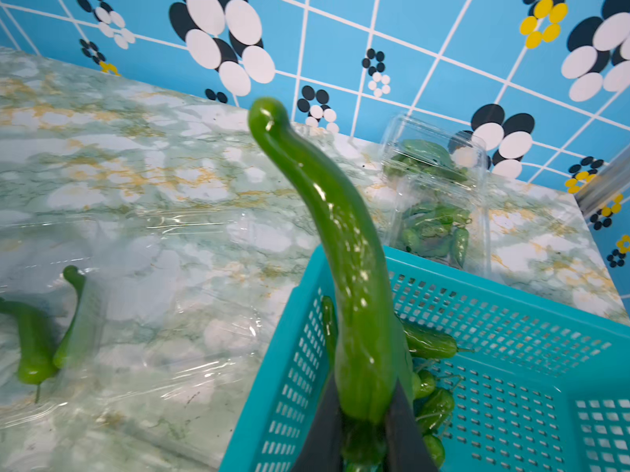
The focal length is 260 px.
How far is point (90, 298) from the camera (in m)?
0.279
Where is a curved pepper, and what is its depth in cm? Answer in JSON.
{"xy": [372, 361], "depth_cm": 7.1}
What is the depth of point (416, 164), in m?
0.426
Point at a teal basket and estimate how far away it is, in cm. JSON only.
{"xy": [574, 395], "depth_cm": 30.5}
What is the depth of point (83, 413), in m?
0.229
